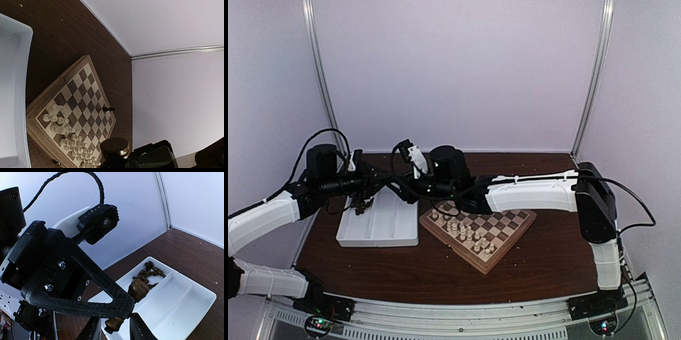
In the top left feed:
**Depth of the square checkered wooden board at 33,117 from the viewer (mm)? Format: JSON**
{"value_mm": 247}

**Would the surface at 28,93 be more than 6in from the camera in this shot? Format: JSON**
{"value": true}

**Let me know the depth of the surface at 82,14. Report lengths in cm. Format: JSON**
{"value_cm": 47.5}

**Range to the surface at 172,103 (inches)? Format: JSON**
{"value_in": 32.3}

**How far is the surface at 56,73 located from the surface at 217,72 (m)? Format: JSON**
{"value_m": 0.880}

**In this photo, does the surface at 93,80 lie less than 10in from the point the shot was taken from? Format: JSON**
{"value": false}

